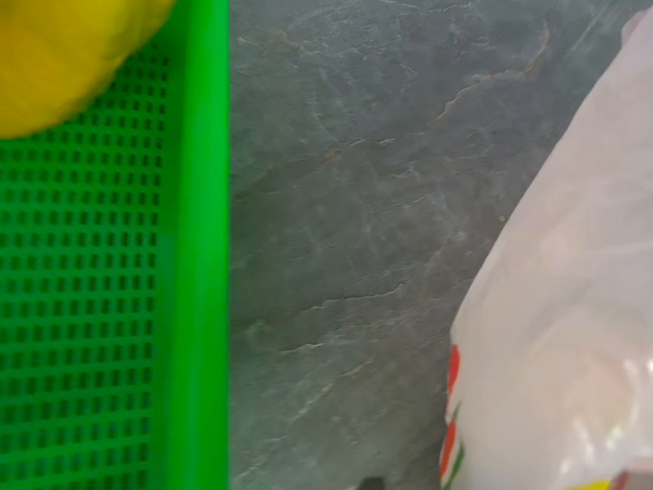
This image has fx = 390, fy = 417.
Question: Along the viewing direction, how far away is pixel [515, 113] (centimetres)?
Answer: 32.1 centimetres

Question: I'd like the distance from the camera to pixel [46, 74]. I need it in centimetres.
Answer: 20.0 centimetres

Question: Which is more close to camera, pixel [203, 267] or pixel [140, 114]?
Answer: Pixel [203, 267]

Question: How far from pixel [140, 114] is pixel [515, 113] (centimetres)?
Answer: 27.6 centimetres

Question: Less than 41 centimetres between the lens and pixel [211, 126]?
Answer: Yes

